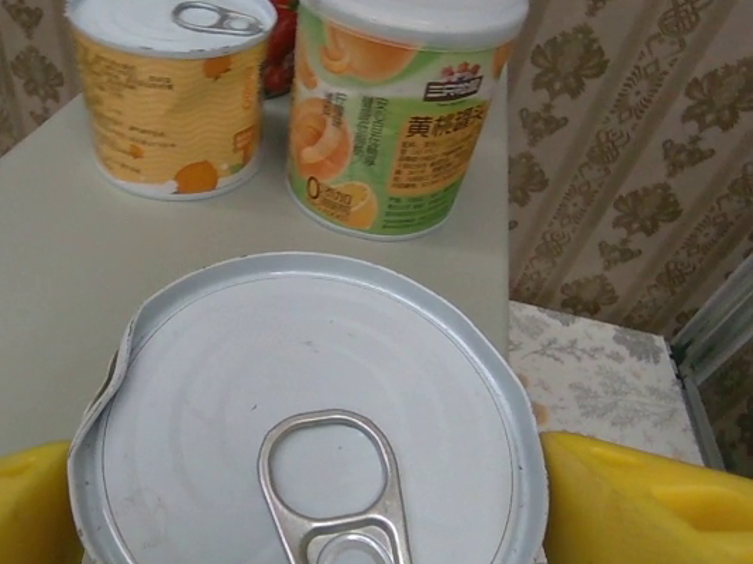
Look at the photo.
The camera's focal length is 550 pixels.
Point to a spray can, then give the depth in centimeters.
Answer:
I don't see any spray can in this image.
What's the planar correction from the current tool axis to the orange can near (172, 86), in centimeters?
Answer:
4.5 centimetres to the left and 4.5 centimetres up should do it.
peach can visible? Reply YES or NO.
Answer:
YES
